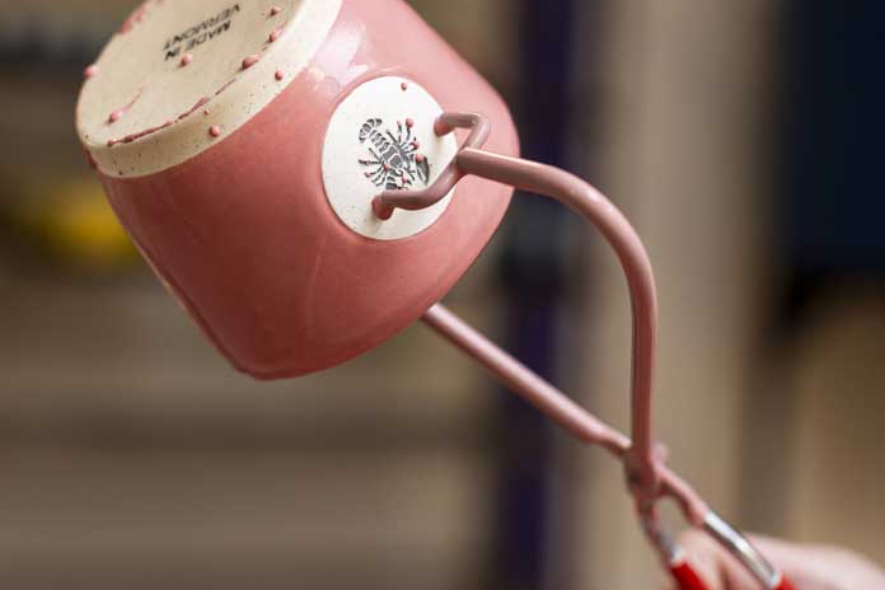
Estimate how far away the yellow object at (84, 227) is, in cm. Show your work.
Edge pixels: (55, 181), (102, 265)
True size ≈ 15.6 cm
Apparent size = √((102 - 55)² + (265 - 181)²) = 96 px
Focal length ≈ 1420 px
Depth = focal length × true size / apparent size = 1420 × 15.6 / 96 = 230.8 cm
